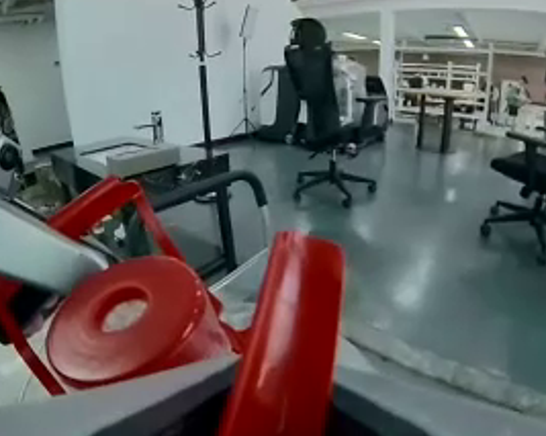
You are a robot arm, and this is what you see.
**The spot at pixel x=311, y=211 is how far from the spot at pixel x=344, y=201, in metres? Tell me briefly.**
Around 0.25 m, point to point.

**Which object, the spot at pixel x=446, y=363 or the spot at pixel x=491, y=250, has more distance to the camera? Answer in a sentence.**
The more distant is the spot at pixel x=491, y=250.

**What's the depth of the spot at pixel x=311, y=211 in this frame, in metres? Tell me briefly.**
About 2.02 m from the camera.

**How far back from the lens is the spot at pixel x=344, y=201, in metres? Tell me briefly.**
Close to 2.07 m.

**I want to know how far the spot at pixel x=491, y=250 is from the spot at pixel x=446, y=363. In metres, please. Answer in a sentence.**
I get 0.88 m.

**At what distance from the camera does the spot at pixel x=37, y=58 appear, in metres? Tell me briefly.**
3.70 m from the camera.

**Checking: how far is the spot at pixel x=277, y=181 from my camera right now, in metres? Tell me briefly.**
Approximately 2.59 m.

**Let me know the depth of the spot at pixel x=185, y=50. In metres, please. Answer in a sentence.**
That's 2.78 m.

